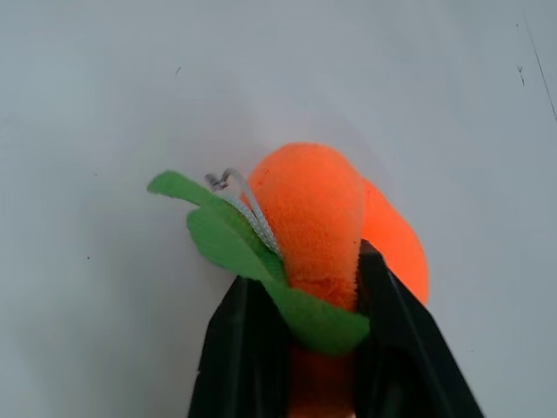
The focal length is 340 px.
Input: closest to cam between the spot at pixel column 224, row 82 and the spot at pixel column 334, row 264? Tell me briefly.
Output: Should be the spot at pixel column 334, row 264.
Input: i need the depth for the orange plush at column 327, row 225
I need it in inches. No need to be exact. Tell me briefly.
Output: The depth is 3 inches.
Input: Give the depth of the spot at pixel column 322, row 289 relative to the camera. I need it in inches. No need to be exact. Tell me briefly.
Output: It's 3 inches away.
Input: From the camera, how far is the spot at pixel column 285, row 232 in inches? No need to be exact. Tell me briefly.
Output: 3 inches from the camera.
